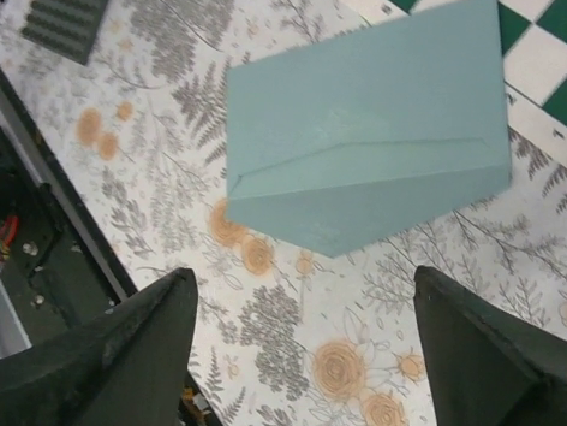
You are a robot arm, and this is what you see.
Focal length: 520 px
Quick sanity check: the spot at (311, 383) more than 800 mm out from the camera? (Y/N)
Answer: N
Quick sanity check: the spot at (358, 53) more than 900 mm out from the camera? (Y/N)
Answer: N
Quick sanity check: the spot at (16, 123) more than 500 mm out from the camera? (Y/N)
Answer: Y
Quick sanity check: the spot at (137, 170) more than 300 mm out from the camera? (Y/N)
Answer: Y
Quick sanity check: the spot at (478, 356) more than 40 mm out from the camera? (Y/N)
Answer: Y
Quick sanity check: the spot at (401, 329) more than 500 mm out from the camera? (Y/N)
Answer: N
